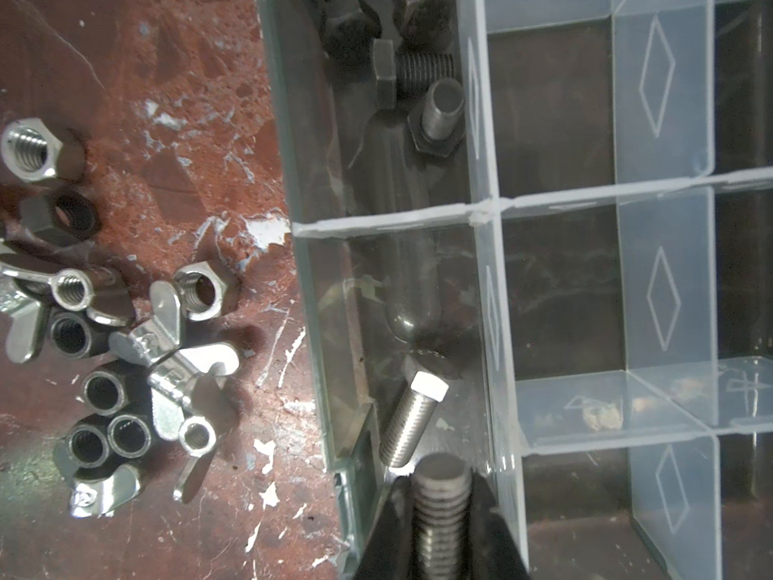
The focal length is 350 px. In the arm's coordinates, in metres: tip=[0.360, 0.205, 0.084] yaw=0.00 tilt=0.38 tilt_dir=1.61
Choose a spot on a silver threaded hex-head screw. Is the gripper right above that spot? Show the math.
Silver threaded hex-head screw: at (429, 371)
Where the gripper would land: (431, 491)
Error right in the picture ~ -0.002 m
Error up in the picture ~ 0.016 m
Picture right, in the arm's axes = (cos(yaw), sin(yaw)) = (cos(0.00), sin(0.00)) = (1.000, 0.000)
Picture up, in the arm's axes = (-sin(yaw), cos(yaw)) = (0.000, 1.000)
Move = error right * picture right + error up * picture up = -0.002 * (1.000, 0.000) + 0.016 * (0.000, 1.000) = (-0.002, 0.016) m
Target = tip + move = (0.360, 0.205) + (-0.002, 0.016) = (0.358, 0.221) m
Distance to move = sqrt((-0.002)**2 + 0.016**2) = 0.016 m
Lined up (within 0.02 m)? 0.016 < 0.02, so yes
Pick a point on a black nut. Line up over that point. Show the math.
Black nut: at (58, 214)
Where the gripper would land: (431, 491)
Error right in the picture ~ -0.157 m
Error up in the picture ~ 0.078 m
Picture right, in the arm's axes = (cos(yaw), sin(yaw)) = (cos(0.00), sin(0.00)) = (1.000, 0.000)
Picture up, in the arm's axes = (-sin(yaw), cos(yaw)) = (0.000, 1.000)
Move = error right * picture right + error up * picture up = -0.157 * (1.000, 0.000) + 0.078 * (0.000, 1.000) = (-0.157, 0.078) m
Target = tip + move = (0.360, 0.205) + (-0.157, 0.078) = (0.203, 0.283) m
Distance to move = sqrt((-0.157)**2 + 0.078**2) = 0.175 m
Lined up before the move (within 0.02 m)? 0.175 >= 0.02, so no
